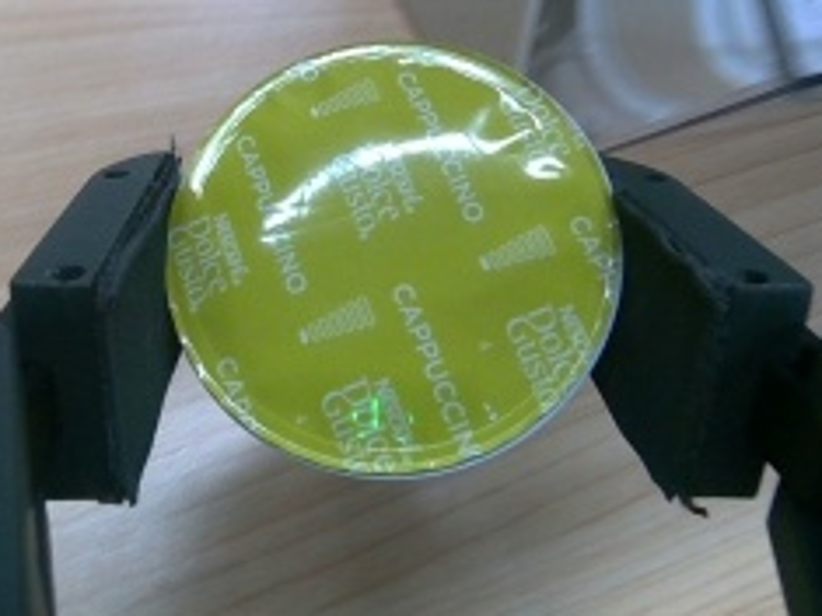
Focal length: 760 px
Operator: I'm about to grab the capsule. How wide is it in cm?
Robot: About 5.3cm, judging by the image.
